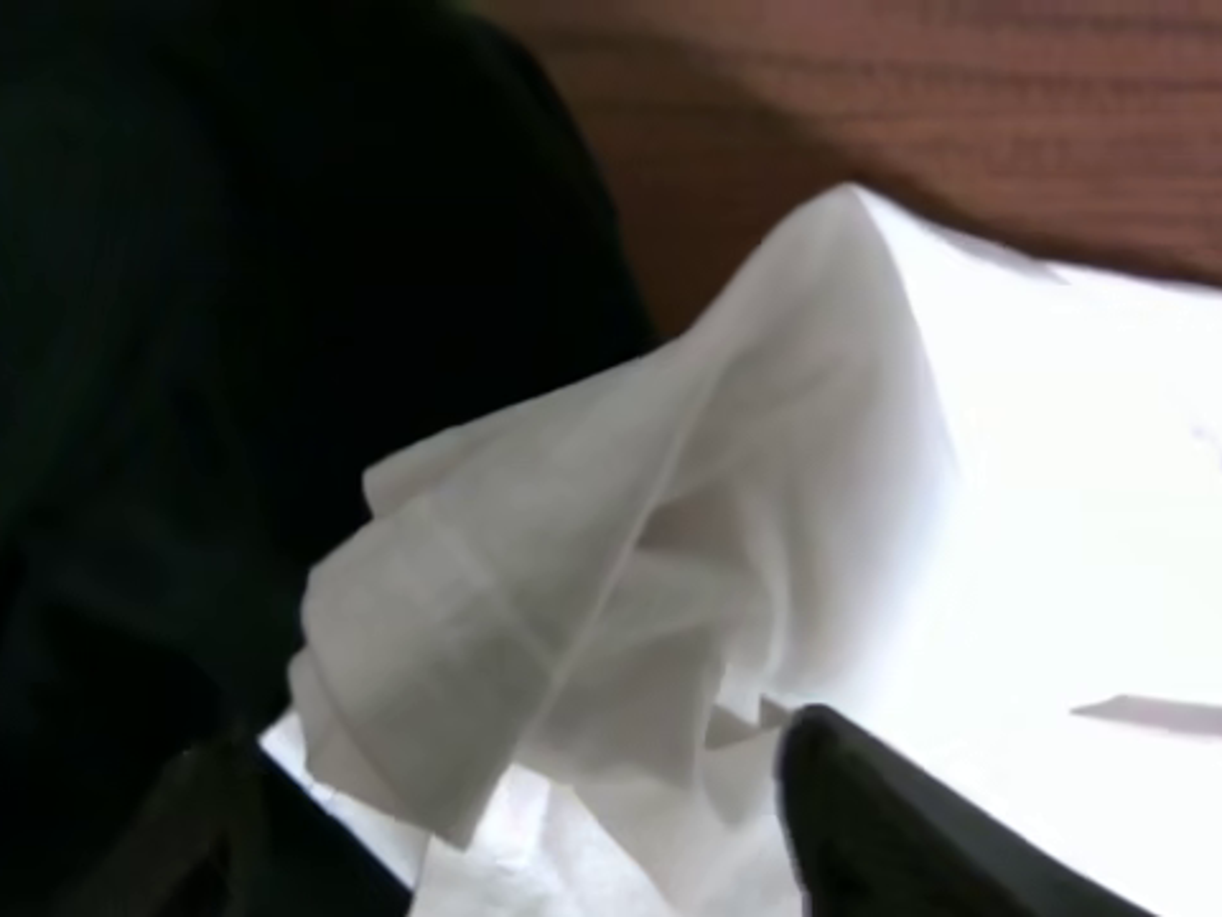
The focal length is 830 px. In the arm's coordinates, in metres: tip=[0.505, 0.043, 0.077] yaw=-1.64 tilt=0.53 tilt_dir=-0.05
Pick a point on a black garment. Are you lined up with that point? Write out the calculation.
Black garment: pixel (141, 253)
Where the gripper would land: (521, 654)
Gap right in the image ≈ -0.076 m
Gap up in the image ≈ 0.079 m
Image right, in the arm's axes = (cos(yaw), sin(yaw)) = (cos(-1.64), sin(-1.64)) = (-0.069, -0.998)
Image up, in the arm's axes = (-sin(yaw), cos(yaw)) = (0.998, -0.069)
Move = gap right * image right + gap up * image up = -0.076 * (-0.069, -0.998) + 0.079 * (0.998, -0.069) = (0.084, 0.070) m
Goal = tip + move = (0.505, 0.043) + (0.084, 0.070) = (0.589, 0.113) m
Distance to move = sqrt(0.084^2 + 0.070^2) = 0.109 m
Lined up (within 0.02 m)? 0.109 >= 0.02, so no
